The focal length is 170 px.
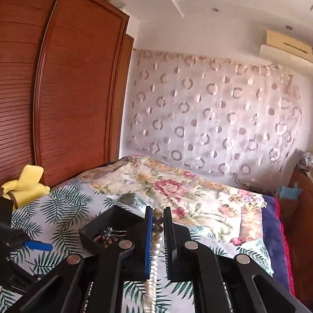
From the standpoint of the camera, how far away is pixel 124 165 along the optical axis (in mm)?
1440

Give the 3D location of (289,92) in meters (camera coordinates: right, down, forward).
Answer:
(1.629, -0.833, 1.452)

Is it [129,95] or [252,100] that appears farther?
[129,95]

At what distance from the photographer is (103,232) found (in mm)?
369

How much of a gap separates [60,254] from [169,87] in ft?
7.237

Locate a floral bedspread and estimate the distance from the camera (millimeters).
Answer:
[181,188], 1289 millimeters

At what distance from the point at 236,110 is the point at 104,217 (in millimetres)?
1972

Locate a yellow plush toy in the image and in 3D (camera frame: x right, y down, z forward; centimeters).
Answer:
[20, 185], at (-62.0, 11.6, 56.4)

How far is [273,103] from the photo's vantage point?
159.4cm

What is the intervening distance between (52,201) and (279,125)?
7.345ft

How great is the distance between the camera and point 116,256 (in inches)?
2.62

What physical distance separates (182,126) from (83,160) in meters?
1.356

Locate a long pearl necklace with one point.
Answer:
[154,256]

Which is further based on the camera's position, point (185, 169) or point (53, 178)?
point (185, 169)

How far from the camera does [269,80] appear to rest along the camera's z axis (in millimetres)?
1543

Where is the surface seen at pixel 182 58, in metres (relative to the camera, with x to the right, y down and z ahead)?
(0.341, -1.318, 1.951)

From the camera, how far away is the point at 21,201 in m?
0.558

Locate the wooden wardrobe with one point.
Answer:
(23, 96)

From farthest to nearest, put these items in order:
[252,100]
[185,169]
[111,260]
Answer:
[185,169]
[252,100]
[111,260]

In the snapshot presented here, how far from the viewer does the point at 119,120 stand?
2.424m

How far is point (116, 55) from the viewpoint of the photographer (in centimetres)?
124.8
